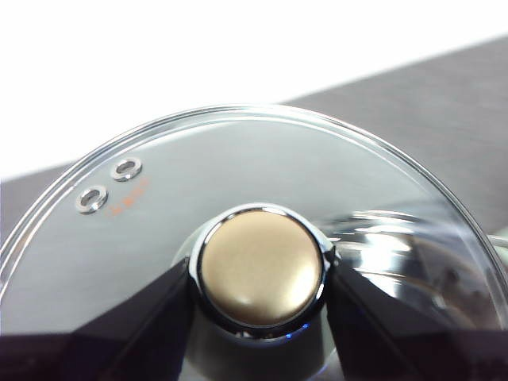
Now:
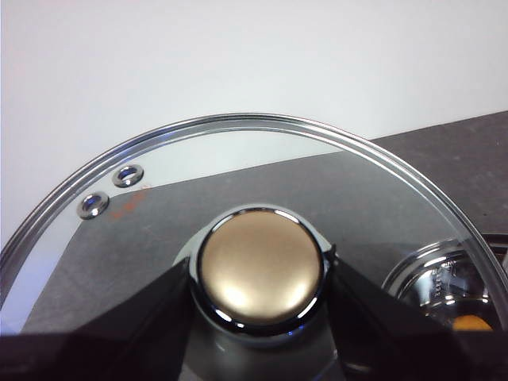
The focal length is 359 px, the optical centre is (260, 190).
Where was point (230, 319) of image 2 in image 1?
moved
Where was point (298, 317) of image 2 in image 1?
moved
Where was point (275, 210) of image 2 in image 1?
moved
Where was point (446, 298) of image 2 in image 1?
hidden
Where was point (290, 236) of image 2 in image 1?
moved
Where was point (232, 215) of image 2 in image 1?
moved
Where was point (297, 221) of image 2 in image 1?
moved
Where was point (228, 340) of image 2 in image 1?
moved
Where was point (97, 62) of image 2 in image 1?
out of view
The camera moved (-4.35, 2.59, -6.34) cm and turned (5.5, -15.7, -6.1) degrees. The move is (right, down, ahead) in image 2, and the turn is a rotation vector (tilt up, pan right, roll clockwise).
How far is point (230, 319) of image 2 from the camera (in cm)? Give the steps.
Same point in image 1: it moved, so can't triangulate
Estimated depth ≈ 10.0 cm
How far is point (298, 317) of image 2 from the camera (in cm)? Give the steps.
Same point in image 1: it moved, so can't triangulate
Estimated depth ≈ 10.1 cm
